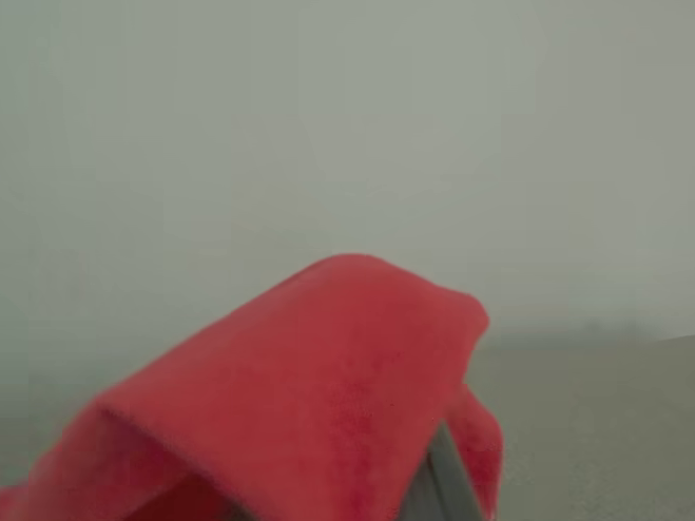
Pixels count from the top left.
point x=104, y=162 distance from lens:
35.8 centimetres
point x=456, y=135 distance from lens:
43.4 centimetres
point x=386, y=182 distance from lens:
43.7 centimetres
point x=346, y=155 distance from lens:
41.4 centimetres
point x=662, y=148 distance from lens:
51.2 centimetres
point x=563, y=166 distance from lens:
48.4 centimetres
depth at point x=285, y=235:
43.4 centimetres
